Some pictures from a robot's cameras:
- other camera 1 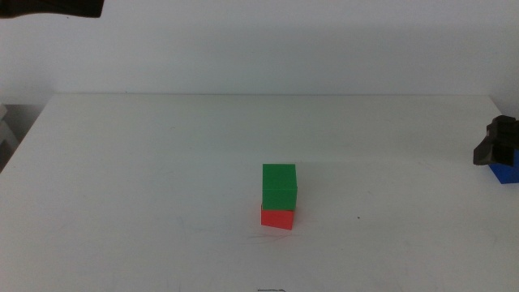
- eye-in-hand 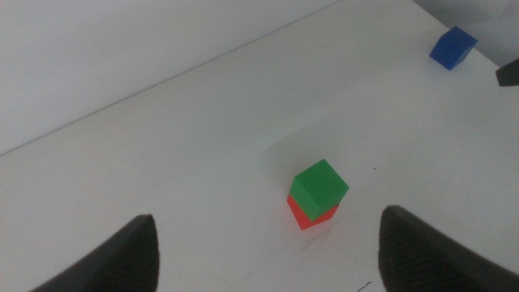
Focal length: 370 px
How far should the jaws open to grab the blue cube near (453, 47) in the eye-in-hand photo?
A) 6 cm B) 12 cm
A
